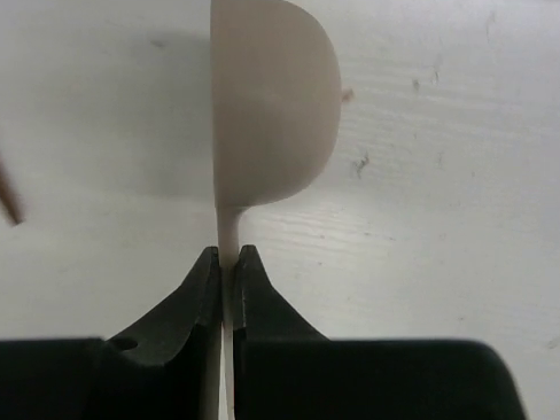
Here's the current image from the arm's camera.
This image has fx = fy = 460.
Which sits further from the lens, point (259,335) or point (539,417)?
Point (539,417).

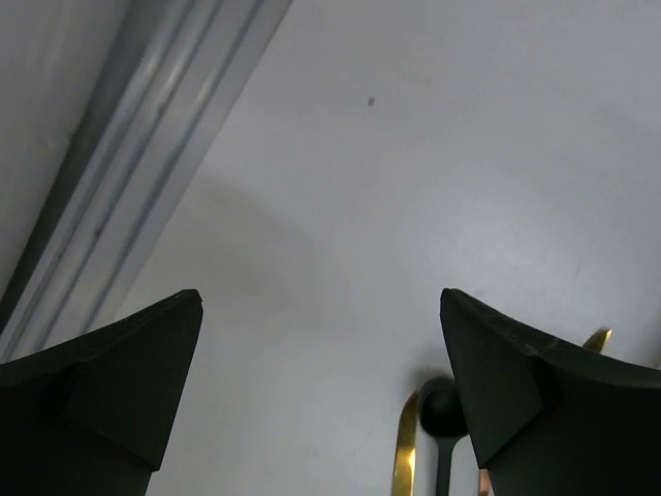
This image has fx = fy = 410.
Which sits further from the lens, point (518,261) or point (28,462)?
Point (518,261).

